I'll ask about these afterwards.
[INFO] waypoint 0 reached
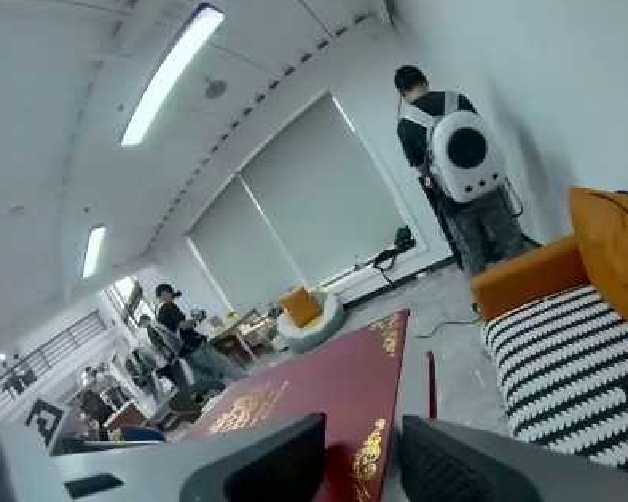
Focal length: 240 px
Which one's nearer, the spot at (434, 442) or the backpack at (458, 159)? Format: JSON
{"estimate": "spot at (434, 442)"}

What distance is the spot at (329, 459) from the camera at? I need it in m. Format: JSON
{"estimate_m": 0.08}

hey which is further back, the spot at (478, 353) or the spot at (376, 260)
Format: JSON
{"estimate": "spot at (376, 260)"}

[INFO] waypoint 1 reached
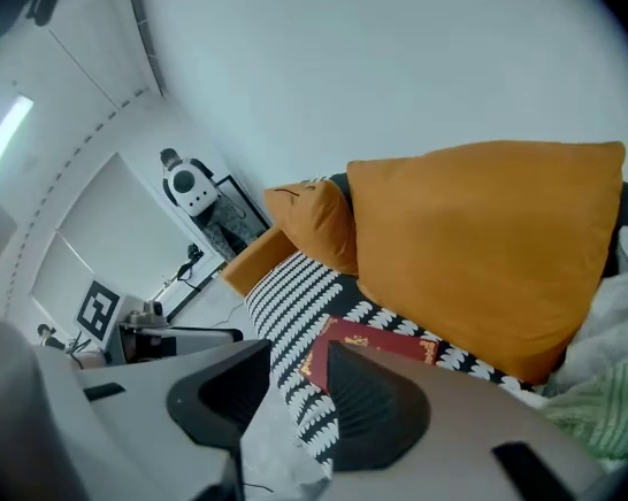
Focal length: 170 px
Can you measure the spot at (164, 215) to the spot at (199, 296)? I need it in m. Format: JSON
{"estimate_m": 1.37}

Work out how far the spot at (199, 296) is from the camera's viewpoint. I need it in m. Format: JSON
{"estimate_m": 2.30}

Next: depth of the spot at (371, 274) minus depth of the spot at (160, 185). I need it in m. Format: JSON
{"estimate_m": -1.44}

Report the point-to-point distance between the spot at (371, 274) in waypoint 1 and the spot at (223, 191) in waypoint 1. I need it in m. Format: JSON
{"estimate_m": 2.31}

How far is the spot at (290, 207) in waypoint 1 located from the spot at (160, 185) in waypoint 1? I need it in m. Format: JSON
{"estimate_m": 2.54}

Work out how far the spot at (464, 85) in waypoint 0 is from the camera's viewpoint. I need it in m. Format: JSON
{"estimate_m": 1.58}

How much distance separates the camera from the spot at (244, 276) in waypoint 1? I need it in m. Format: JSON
{"estimate_m": 0.90}

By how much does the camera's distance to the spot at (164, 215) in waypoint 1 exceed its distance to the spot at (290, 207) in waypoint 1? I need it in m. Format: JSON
{"estimate_m": 1.44}

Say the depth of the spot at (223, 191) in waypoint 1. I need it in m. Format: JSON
{"estimate_m": 2.09}

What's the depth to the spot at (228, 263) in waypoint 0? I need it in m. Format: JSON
{"estimate_m": 4.22}

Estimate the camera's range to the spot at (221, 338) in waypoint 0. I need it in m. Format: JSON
{"estimate_m": 3.69}

